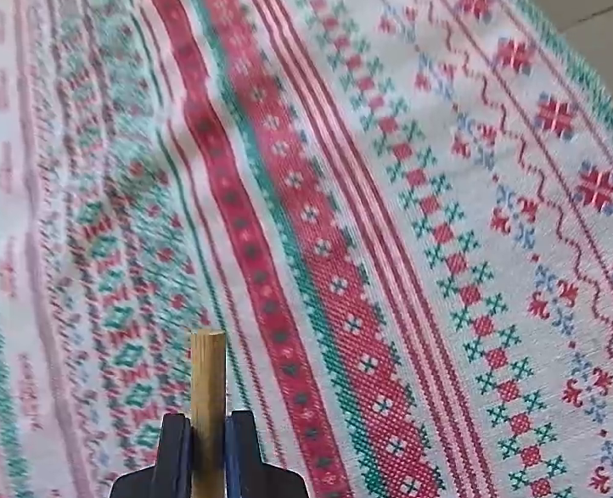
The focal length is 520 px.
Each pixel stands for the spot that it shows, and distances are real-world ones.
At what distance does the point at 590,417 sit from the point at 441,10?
15.6cm

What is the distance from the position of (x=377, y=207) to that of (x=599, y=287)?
83mm

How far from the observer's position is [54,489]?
208 millimetres

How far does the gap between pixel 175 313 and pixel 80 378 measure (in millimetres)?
60

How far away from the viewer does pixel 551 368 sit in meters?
0.151

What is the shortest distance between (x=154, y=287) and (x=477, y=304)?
0.426ft

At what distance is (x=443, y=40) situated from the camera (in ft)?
0.613

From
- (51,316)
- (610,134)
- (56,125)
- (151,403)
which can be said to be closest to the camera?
(610,134)

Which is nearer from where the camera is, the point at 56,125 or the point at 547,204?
the point at 547,204

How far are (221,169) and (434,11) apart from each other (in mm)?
110

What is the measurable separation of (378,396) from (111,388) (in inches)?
4.55

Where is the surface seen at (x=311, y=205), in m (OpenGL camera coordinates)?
(0.002, 0.016, -0.194)

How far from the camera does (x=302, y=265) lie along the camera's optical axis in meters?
0.190

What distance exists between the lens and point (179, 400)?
196 millimetres

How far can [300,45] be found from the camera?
0.206 meters

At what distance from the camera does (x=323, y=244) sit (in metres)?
0.188

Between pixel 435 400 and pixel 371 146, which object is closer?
pixel 435 400

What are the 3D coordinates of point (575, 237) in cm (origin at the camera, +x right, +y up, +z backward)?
(9.0, 0.6, -15.7)

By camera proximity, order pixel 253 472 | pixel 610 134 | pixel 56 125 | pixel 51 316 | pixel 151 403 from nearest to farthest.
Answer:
pixel 253 472 < pixel 610 134 < pixel 151 403 < pixel 51 316 < pixel 56 125

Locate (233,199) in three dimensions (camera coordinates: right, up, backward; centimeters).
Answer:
(-2.9, 2.0, -20.6)

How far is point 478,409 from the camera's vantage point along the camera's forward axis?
15.6 cm

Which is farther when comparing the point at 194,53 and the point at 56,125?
the point at 56,125

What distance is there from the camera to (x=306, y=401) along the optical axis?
17.8cm
